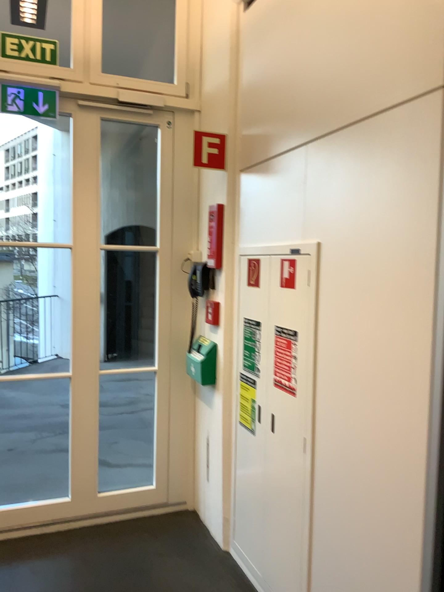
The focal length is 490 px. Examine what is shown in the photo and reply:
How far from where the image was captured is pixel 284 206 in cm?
220

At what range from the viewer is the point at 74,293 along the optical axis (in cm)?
296

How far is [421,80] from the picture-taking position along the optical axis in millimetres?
1441

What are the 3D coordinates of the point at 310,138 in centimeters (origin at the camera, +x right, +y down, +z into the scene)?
(36, -61, 201)

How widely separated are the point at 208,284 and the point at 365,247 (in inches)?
57.0

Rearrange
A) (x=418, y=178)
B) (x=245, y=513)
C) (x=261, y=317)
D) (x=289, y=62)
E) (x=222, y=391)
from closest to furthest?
(x=418, y=178)
(x=289, y=62)
(x=261, y=317)
(x=245, y=513)
(x=222, y=391)

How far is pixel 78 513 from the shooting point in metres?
3.04

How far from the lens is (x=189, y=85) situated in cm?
317

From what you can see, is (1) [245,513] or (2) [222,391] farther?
(2) [222,391]

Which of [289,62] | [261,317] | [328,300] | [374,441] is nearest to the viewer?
[374,441]

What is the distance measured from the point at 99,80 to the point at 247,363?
1.88 metres

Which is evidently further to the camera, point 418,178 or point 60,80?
point 60,80

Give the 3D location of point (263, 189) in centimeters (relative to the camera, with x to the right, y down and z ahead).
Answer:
(21, -49, 240)

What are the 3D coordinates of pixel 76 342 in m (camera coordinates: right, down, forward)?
(-0.87, 0.32, 2.97)

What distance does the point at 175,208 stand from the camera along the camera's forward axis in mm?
3143

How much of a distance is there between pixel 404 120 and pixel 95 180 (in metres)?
2.00

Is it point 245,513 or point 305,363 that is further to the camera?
point 245,513

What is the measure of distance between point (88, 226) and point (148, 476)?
1.99 meters

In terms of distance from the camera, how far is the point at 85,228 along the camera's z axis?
2.96 m

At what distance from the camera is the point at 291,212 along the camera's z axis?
7.05 feet

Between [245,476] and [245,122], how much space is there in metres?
1.87

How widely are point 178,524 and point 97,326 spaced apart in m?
1.35

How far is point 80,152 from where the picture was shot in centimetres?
293
